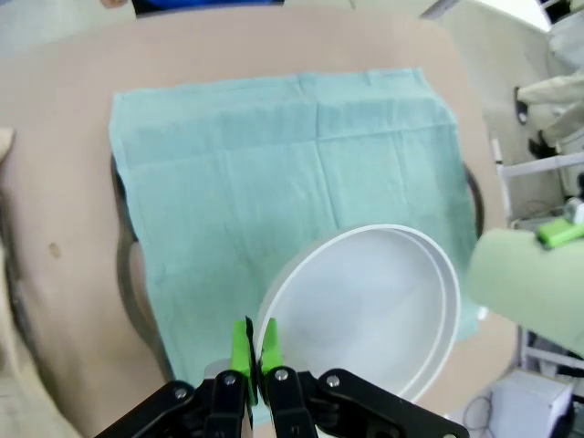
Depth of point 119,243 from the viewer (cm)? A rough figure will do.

26 cm

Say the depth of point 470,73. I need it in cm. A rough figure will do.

162 cm

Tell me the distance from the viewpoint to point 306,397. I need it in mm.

97 mm

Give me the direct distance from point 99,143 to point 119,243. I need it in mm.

107 mm

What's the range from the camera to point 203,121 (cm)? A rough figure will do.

29 cm

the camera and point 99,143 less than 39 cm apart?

yep

